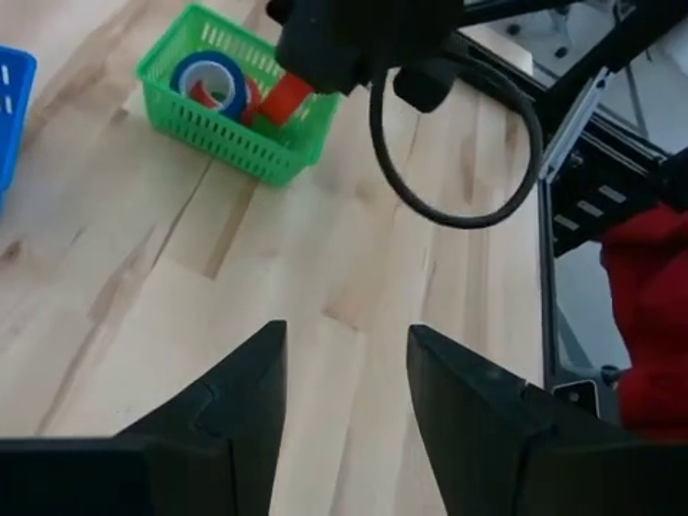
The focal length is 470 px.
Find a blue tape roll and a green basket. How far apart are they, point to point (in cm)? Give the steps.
Blue tape roll: pixel (208, 66), depth ≈ 39.9 cm
Green basket: pixel (265, 144), depth ≈ 39.1 cm
Offset across the image ≈ 8.6 cm
Depth offset = 39.9 - 39.1 = 0.8 cm
Total distance = sqrt(offset across the image^2 + depth offset^2) = sqrt(8.6^2 + 0.8^2) = 8.6 cm
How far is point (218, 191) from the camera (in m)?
0.432
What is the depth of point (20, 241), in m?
0.339
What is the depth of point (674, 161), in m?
0.737
